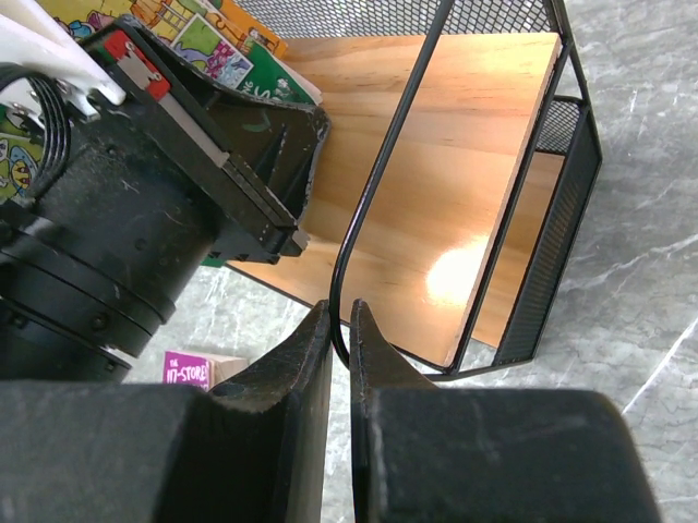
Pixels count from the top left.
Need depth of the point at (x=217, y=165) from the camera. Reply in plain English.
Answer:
Maybe 14.5 cm.
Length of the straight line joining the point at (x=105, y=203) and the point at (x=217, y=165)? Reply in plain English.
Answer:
Roughly 3.6 cm.
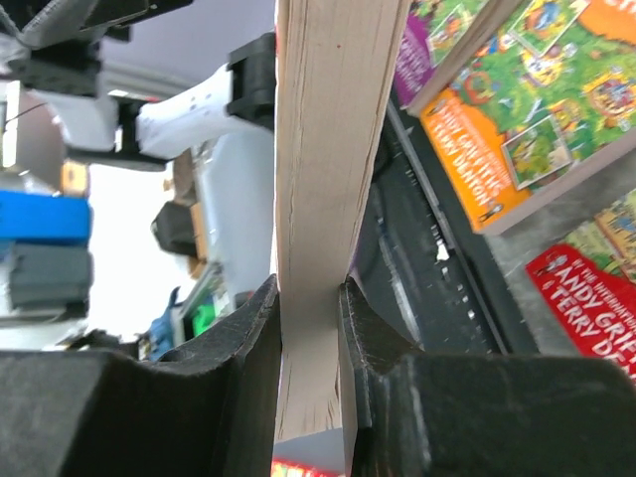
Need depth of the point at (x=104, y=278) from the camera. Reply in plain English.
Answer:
Maybe 217.4 cm.
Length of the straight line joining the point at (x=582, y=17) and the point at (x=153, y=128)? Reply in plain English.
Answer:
Roughly 44.8 cm.
